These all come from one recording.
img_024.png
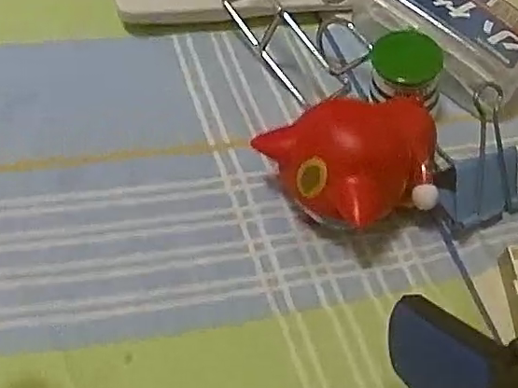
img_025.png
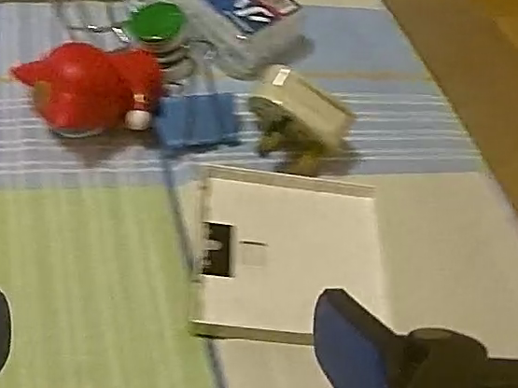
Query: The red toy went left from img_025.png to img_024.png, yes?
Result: no
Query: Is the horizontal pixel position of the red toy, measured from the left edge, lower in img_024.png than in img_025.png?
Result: no
